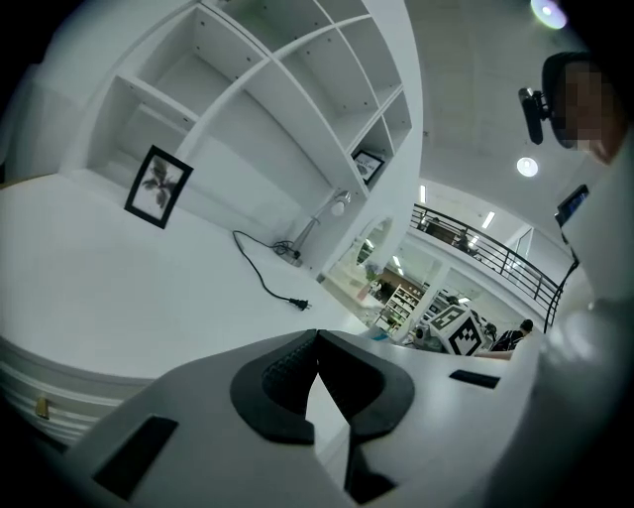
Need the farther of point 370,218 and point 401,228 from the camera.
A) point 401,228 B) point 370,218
A)

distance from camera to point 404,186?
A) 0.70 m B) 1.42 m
B)

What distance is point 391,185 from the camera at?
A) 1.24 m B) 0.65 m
A)

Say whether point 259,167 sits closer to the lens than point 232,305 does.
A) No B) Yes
A)

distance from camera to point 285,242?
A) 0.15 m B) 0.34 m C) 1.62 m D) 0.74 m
D)

